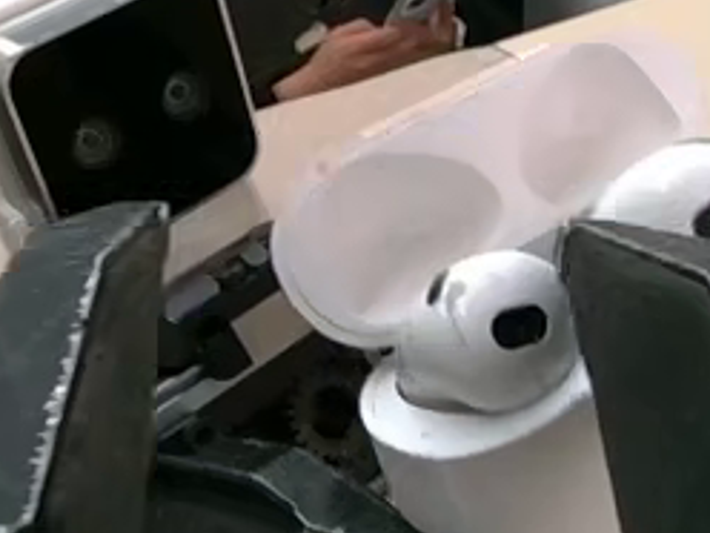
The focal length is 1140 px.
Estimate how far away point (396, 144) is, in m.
0.114
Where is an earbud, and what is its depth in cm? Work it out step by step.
Pixel: (488, 345)
Opposite edges: (486, 256), (486, 411)
Span in the image = 411 - 256 = 155 px
Physical span ~ 1.5 cm
Distance from the camera = focal length * physical span / span in the image = 1140 * 1.5 / 155 = 11.0 cm
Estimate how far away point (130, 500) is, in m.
0.076
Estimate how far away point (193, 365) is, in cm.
17.6
